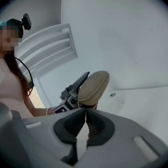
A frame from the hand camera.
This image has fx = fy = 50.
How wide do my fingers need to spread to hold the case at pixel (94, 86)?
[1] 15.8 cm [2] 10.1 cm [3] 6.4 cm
[3] 6.4 cm
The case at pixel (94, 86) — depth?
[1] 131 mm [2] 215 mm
[1] 131 mm
